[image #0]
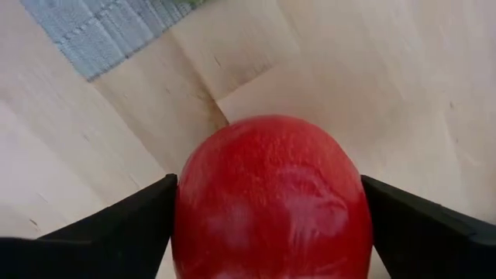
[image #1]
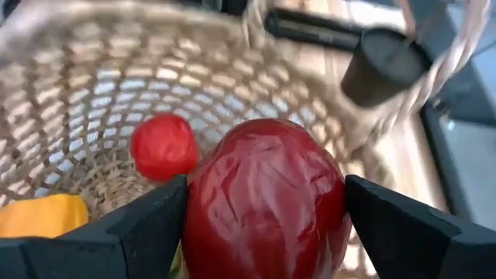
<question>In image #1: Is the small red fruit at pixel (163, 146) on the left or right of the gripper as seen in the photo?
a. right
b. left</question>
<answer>b. left</answer>
